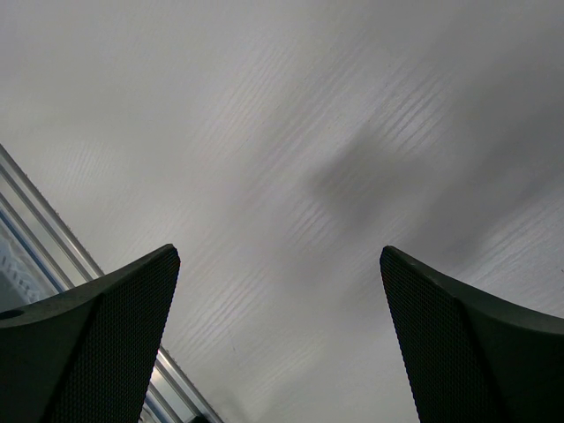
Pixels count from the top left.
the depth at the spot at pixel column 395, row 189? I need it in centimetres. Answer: 18.5 centimetres
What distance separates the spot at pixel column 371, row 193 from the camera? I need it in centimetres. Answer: 19.1 centimetres
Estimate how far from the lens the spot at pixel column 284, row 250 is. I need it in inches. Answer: 8.8 inches
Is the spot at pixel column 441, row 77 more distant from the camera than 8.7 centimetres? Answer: yes
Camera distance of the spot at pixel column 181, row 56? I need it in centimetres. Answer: 22.3 centimetres
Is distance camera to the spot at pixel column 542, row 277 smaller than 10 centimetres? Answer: no
